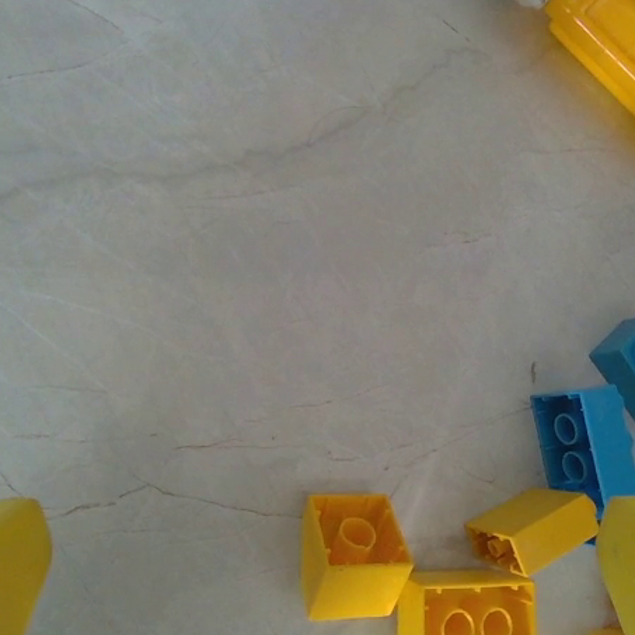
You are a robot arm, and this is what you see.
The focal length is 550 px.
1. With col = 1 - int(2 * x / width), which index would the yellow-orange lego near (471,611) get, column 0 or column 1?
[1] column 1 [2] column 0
2
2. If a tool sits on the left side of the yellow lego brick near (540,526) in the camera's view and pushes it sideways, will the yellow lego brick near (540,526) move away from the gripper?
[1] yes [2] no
1
